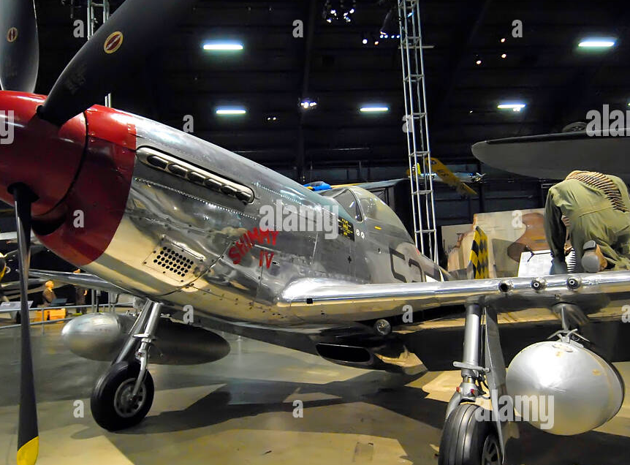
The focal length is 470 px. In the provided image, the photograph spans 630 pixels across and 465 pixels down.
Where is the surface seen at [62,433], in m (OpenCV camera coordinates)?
(-1.88, 1.50, 3.35)

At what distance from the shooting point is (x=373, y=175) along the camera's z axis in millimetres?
20188

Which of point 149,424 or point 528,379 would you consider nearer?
point 528,379

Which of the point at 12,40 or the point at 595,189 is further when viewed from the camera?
the point at 595,189

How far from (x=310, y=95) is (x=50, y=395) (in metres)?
12.4

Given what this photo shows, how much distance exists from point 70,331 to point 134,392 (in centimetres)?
90

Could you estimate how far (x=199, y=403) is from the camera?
13.9 feet

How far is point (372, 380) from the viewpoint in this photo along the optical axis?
5459 millimetres

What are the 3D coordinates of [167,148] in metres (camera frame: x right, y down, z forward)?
(-0.81, -0.46, 2.56)

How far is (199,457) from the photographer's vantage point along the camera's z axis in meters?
2.88

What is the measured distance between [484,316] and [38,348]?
7754mm

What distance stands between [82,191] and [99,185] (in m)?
0.08

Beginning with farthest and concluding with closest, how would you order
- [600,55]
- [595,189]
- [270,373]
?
[600,55]
[270,373]
[595,189]

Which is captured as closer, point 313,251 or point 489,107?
point 313,251

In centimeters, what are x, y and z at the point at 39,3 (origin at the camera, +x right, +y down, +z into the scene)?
(-653, -539, 1111)

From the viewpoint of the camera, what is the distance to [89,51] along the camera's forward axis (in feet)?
6.66

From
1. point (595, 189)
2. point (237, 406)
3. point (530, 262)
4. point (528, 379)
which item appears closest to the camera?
point (528, 379)

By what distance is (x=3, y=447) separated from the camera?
9.97 feet

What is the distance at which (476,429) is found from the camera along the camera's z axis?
2140 mm

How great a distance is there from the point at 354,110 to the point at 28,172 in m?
15.0

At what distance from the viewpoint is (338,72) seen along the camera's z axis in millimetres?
14661

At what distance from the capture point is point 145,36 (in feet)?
6.71

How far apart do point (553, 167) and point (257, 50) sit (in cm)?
1250
